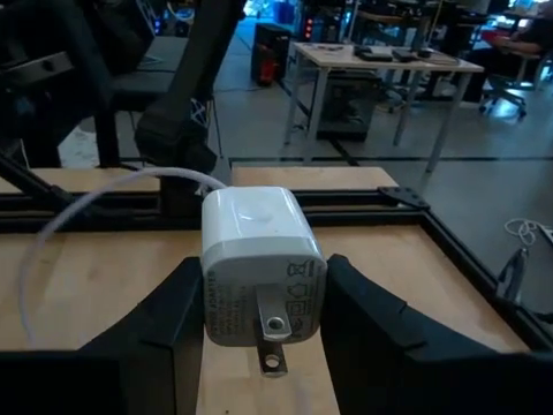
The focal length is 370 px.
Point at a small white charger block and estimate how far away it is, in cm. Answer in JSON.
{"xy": [260, 259], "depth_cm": 9.0}
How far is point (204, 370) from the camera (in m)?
0.349
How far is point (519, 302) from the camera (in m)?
0.409
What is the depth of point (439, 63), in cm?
236.2
